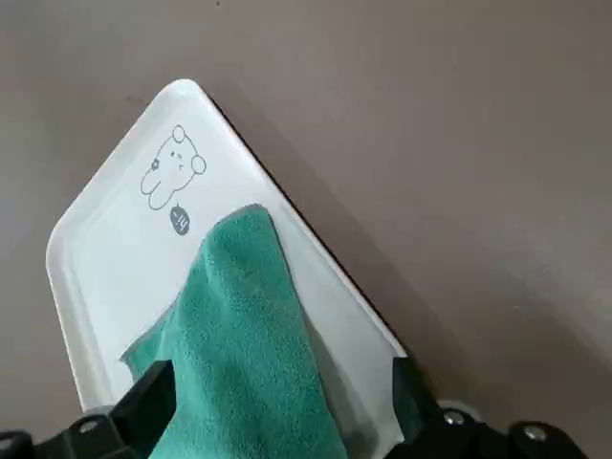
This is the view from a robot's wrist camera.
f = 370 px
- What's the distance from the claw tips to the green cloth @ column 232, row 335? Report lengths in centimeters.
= 4.6
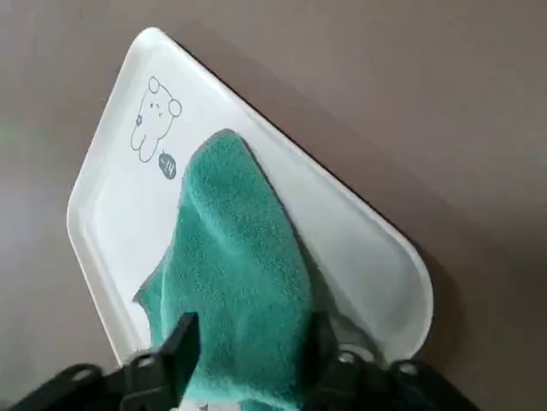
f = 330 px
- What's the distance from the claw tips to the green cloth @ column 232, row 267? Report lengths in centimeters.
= 2.9
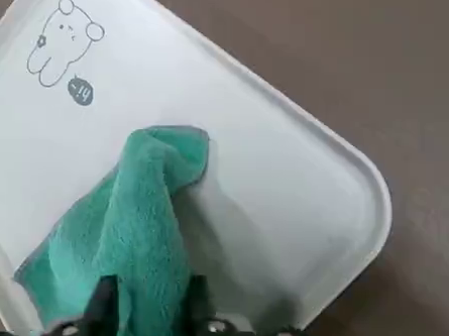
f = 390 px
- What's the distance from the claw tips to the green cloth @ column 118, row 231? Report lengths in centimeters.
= 2.8
